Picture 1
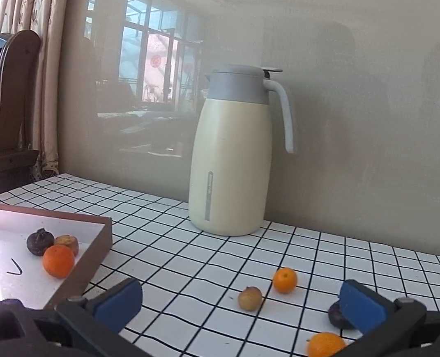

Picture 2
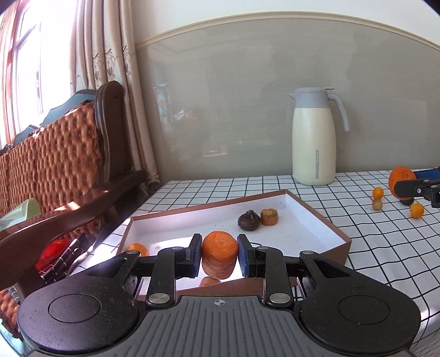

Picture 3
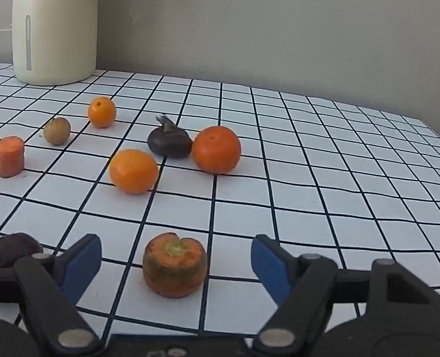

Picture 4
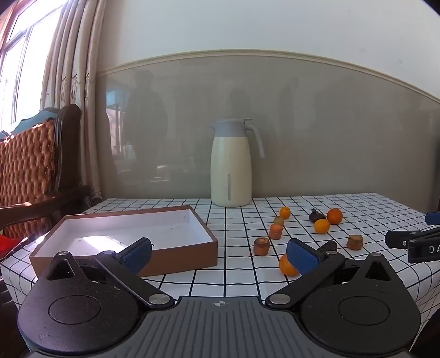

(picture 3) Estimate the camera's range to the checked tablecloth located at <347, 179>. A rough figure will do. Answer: Roughly 33 centimetres.
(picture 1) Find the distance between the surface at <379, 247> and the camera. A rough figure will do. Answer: 49 centimetres or so.
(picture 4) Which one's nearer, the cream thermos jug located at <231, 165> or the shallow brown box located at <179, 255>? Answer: The shallow brown box, I think.
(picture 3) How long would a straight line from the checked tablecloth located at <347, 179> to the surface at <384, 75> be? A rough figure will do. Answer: I get 33 centimetres.
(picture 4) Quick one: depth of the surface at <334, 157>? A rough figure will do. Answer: Roughly 73 centimetres from the viewpoint.
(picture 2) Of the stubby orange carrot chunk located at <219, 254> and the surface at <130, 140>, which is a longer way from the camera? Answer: Probably the surface at <130, 140>.
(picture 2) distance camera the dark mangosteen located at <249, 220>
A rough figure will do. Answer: Estimated at 37 centimetres.
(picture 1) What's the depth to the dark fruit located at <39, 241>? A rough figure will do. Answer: I'd say 37 centimetres.
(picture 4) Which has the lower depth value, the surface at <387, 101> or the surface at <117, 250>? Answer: Looks like the surface at <117, 250>.
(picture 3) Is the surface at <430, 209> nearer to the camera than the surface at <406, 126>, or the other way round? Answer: The surface at <430, 209> is the nearer one.
